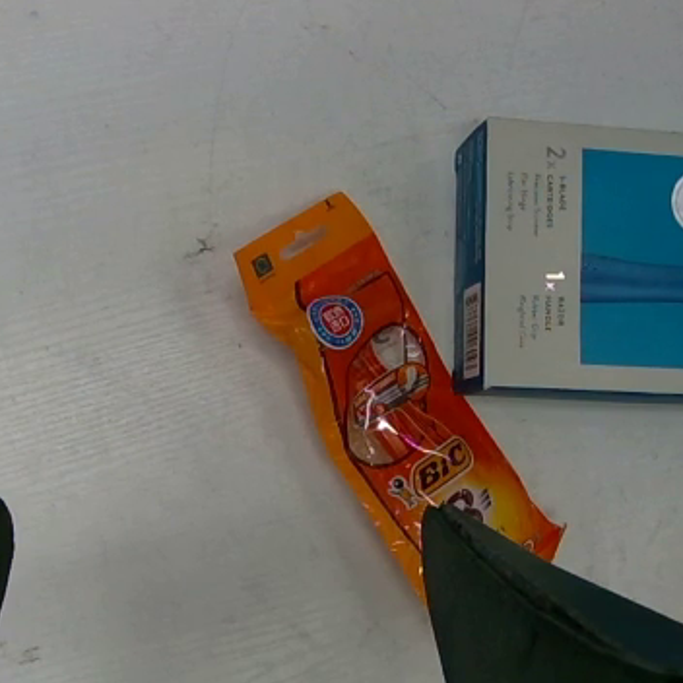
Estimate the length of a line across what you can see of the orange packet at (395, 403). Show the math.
Physical size: about 6.1 cm
Endpoints: (329, 446), (447, 371)
Size in the image = sqrt((447 - 329)^2 + (446 - 371)^2) = 140 px
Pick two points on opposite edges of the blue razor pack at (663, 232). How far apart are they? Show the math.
Physical size: about 10.9 cm
Endpoints: (658, 395), (667, 135)
Size in the image = sqrt((667 - 658)^2 + (395 - 135)^2) = 260 px
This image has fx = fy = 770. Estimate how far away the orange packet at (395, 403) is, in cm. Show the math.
Depth = focal length * physical size / size in the image = 770 * 6.1 / 140 = 33.5 cm
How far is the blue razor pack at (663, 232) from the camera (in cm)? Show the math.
Depth = focal length * physical size / size in the image = 770 * 10.9 / 260 = 32.3 cm
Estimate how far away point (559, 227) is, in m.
0.309
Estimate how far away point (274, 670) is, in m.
0.326
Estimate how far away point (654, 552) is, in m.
0.343
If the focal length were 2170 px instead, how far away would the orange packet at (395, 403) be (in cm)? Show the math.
Depth = focal length * physical size / size in the image = 2170 * 6.1 / 140 = 94.5 cm
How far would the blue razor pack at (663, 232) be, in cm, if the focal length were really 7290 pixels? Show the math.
Depth = focal length * physical size / size in the image = 7290 * 10.9 / 260 = 305.6 cm
